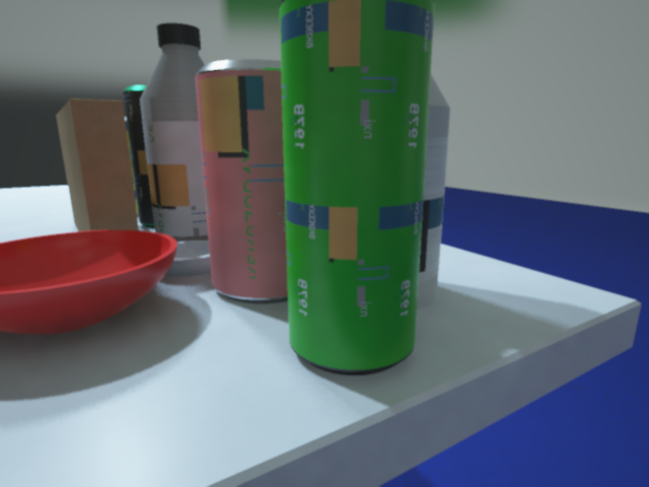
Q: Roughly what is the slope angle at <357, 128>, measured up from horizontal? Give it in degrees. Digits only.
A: 90
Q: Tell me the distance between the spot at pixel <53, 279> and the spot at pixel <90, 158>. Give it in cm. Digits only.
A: 7.9
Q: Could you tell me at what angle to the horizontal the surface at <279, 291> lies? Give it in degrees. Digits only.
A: 89
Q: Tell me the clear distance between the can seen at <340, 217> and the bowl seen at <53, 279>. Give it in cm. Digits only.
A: 6.5
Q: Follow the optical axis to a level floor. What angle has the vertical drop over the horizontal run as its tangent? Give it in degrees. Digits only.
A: 15
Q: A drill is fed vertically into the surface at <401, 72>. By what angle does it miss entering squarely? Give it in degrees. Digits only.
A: 90
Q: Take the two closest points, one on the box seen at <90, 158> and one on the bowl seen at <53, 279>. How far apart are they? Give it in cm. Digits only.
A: 1.7
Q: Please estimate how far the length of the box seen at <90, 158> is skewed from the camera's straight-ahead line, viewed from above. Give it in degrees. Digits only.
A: 35
